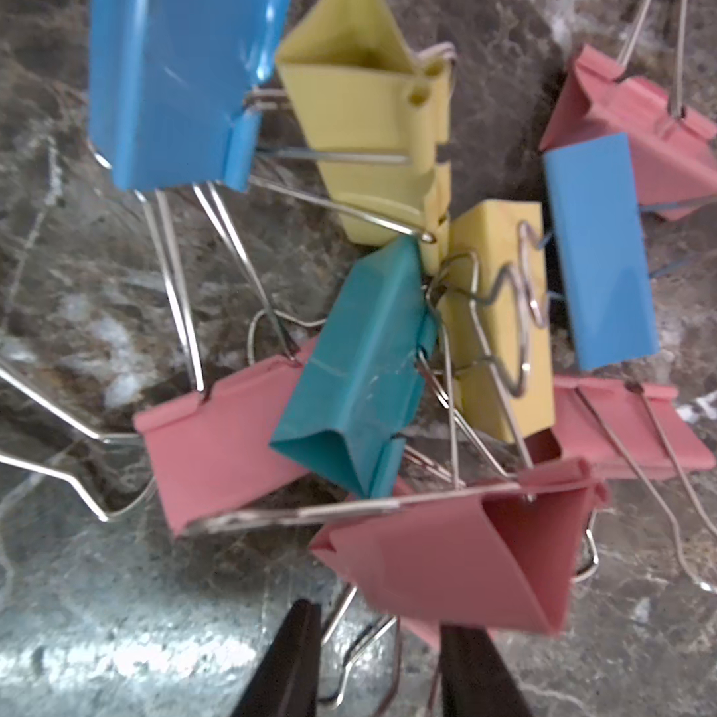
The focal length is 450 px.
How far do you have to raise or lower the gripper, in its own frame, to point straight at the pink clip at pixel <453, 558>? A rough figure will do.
Up: 4 centimeters

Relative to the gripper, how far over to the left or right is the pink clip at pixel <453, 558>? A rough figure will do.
Right: 1 centimeter

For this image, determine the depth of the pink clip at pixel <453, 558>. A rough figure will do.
7 centimeters

